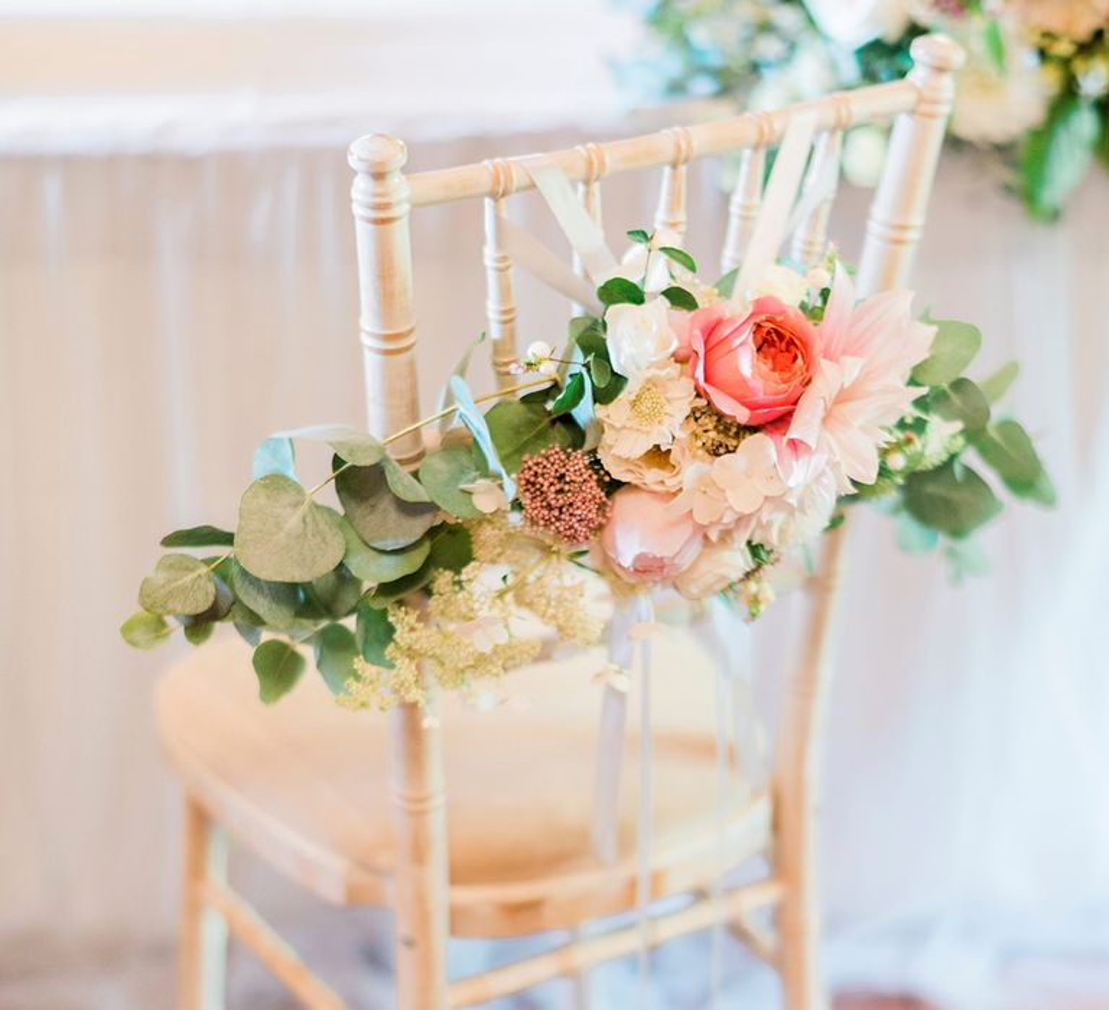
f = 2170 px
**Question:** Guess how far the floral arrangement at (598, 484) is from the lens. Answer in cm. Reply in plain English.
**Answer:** The estimated depth of the floral arrangement at (598, 484) from the camera is 128.8cm.

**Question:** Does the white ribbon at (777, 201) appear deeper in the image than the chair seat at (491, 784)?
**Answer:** No

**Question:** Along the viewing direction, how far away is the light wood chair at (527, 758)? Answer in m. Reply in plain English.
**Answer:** The light wood chair at (527, 758) sits 1.615m from the camera.

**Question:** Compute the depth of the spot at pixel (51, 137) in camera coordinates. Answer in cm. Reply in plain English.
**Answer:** From where the picture was taken, the spot at pixel (51, 137) is about 180.7cm away.

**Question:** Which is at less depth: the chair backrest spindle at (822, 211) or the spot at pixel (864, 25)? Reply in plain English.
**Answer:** From the camera's viewpoint, the closer of the chair backrest spindle at (822, 211) and the spot at pixel (864, 25) is the chair backrest spindle at (822, 211).

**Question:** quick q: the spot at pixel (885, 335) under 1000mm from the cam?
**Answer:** No

